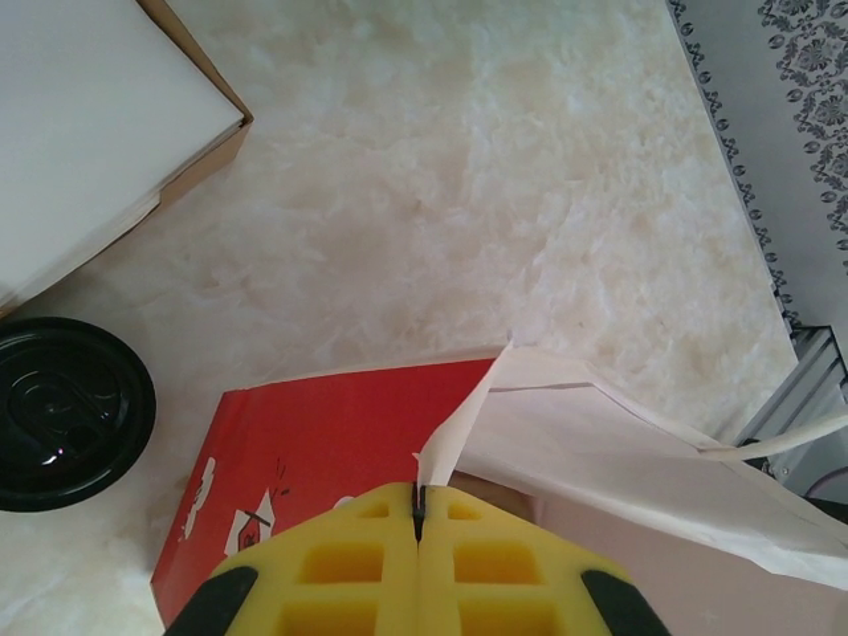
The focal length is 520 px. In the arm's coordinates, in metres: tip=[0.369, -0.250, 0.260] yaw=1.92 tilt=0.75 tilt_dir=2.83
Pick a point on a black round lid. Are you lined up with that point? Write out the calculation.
Black round lid: at (77, 398)
Spot straight below the gripper: (213, 421)
Offset right in the image ≈ -0.068 m
Offset up in the image ≈ 0.014 m
Image right, in the arm's axes = (cos(yaw), sin(yaw)) = (cos(1.92), sin(1.92)) = (-0.342, 0.940)
Image up, in the arm's axes = (-sin(yaw), cos(yaw)) = (-0.940, -0.342)
Move = offset right * image right + offset up * image up = -0.068 * (-0.342, 0.940) + 0.014 * (-0.940, -0.342) = (0.010, -0.069) m
Target = tip + move = (0.369, -0.250) + (0.010, -0.069) = (0.379, -0.319) m
Length of the move = sqrt(0.010^2 + (-0.069)^2) = 0.070 m
Lined up (within 0.02 m)? 0.070 >= 0.02, so no
